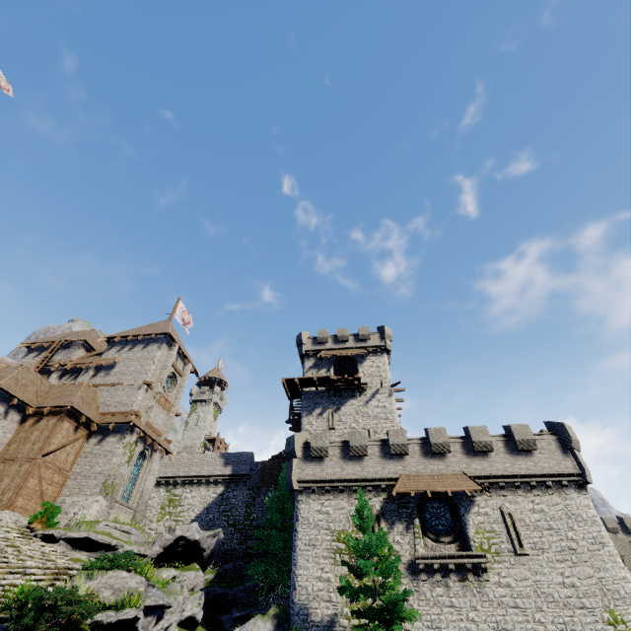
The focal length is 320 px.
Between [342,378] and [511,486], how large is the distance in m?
16.7

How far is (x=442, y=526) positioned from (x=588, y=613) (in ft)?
25.6

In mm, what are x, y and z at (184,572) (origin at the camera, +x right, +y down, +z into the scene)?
(-8954, 17604, 21625)

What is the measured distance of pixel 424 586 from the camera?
61.6 feet

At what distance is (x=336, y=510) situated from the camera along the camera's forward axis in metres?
22.0

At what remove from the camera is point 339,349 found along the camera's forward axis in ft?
124

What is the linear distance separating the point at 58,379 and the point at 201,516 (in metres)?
20.4

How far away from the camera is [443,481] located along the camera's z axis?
21719mm

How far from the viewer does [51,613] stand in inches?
391

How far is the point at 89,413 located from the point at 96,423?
98 cm

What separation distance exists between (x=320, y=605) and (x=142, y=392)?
2025 cm

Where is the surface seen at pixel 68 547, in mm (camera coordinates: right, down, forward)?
(-14372, 13511, 18359)

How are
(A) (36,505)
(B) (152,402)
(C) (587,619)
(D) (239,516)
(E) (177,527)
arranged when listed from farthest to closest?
(D) (239,516)
(B) (152,402)
(E) (177,527)
(A) (36,505)
(C) (587,619)

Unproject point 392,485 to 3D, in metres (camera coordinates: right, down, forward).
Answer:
(5.51, 12.11, 22.47)

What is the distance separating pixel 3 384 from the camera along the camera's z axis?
21234 mm

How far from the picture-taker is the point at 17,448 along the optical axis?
69.5 ft

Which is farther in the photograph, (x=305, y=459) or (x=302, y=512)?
(x=305, y=459)

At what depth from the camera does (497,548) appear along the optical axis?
19.5 meters

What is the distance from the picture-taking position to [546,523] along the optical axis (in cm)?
2011

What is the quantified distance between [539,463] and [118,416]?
104 feet

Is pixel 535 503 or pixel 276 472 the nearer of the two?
pixel 535 503

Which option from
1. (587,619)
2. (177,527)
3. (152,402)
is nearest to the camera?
(587,619)

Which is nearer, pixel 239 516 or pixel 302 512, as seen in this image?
pixel 302 512
